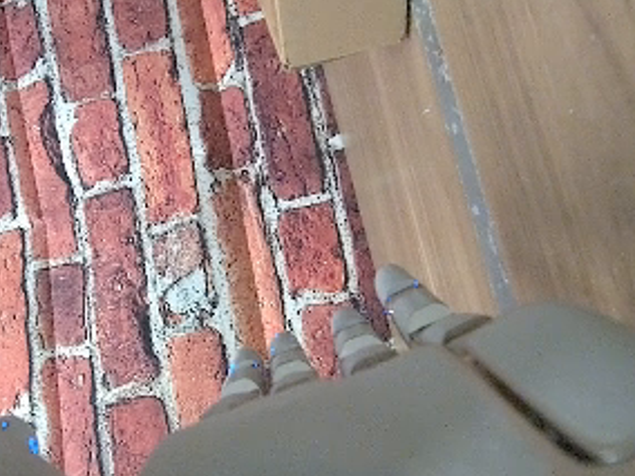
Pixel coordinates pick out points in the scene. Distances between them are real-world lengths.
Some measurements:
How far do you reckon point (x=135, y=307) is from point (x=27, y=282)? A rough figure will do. 13 centimeters
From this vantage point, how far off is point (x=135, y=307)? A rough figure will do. 48 centimeters
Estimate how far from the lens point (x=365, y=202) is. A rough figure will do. 48 centimeters
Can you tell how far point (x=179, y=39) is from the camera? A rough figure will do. 53 centimeters
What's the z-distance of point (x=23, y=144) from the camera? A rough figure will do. 51 centimeters
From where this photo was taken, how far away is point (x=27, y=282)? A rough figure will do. 49 centimeters
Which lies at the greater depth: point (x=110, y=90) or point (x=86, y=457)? point (x=110, y=90)
